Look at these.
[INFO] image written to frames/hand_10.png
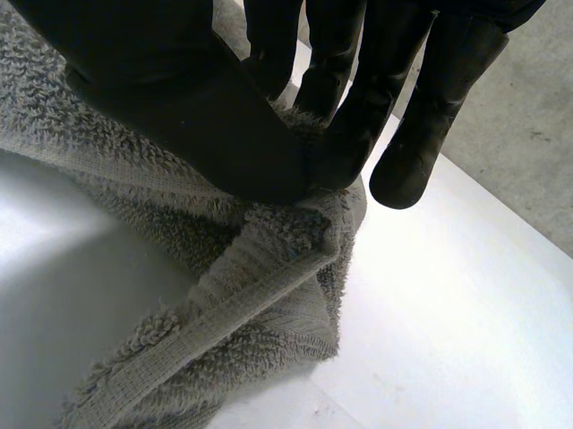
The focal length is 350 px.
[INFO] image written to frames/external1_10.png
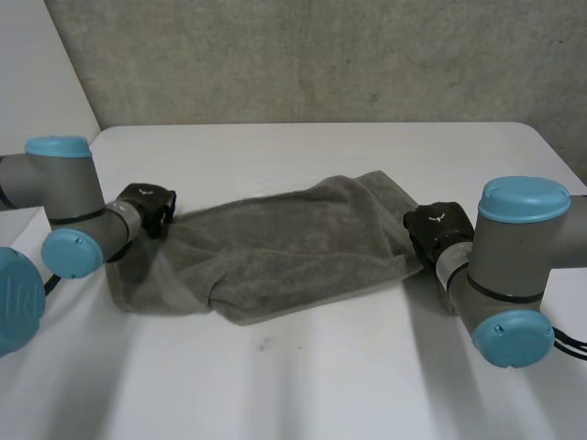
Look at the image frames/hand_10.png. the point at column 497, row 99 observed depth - 53.5 centimeters
